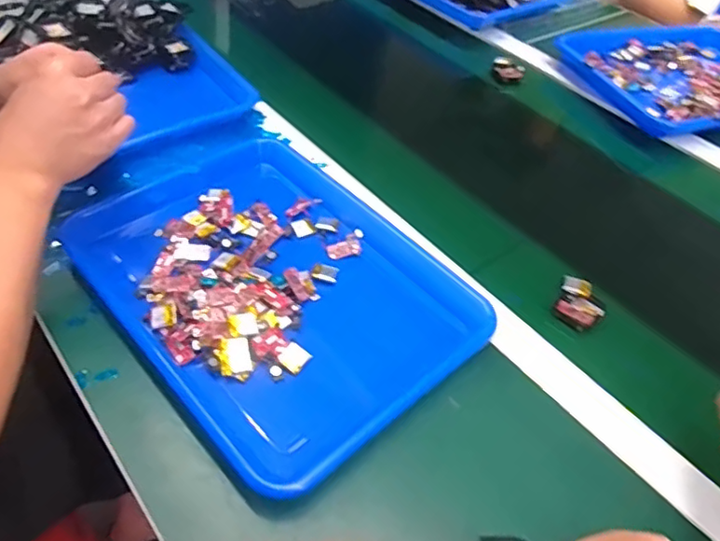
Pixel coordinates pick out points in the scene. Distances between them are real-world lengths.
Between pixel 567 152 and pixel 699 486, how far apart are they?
3.314 ft

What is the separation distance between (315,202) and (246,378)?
20.5 centimetres

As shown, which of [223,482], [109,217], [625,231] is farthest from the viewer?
[625,231]

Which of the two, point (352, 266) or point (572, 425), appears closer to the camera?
point (572, 425)

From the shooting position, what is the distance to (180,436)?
418mm

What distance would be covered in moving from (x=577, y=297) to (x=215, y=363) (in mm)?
326

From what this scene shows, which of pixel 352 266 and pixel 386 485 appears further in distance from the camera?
pixel 352 266

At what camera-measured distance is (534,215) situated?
1.396 metres

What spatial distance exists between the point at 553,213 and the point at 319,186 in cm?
90.1

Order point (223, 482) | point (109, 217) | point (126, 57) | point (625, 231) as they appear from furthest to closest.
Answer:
1. point (625, 231)
2. point (126, 57)
3. point (109, 217)
4. point (223, 482)

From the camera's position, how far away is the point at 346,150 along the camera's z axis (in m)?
1.264

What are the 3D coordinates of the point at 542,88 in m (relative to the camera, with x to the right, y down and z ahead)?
(0.257, -0.257, 0.836)

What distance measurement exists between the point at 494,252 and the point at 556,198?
0.610 ft

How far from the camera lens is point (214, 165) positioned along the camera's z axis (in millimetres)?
591

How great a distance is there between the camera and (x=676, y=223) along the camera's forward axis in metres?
1.237

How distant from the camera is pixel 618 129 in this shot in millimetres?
807

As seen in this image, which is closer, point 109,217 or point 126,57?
point 109,217

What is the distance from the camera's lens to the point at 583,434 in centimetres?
46.3

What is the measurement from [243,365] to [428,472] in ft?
0.525

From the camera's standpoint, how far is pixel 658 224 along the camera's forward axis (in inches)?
49.72

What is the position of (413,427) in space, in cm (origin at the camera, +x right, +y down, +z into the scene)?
(4.0, 12.0, 45.1)

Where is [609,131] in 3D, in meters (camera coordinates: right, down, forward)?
(0.341, -0.190, 0.814)

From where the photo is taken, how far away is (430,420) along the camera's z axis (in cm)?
45.6
